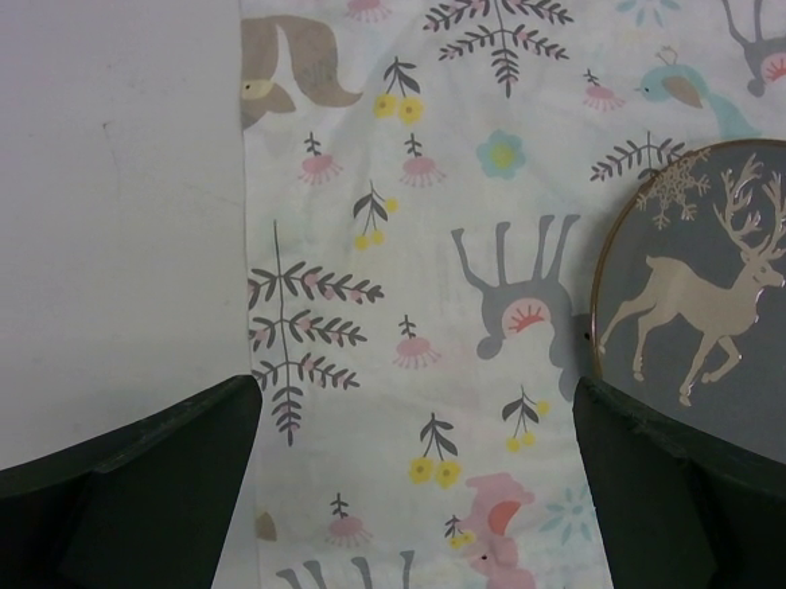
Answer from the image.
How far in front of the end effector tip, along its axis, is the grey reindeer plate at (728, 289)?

Close to 123mm.

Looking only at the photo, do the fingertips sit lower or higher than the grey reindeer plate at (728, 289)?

The fingertips are lower in the photo.

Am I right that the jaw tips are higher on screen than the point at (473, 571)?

Yes.

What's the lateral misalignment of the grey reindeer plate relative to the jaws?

Close to 173mm to the right.

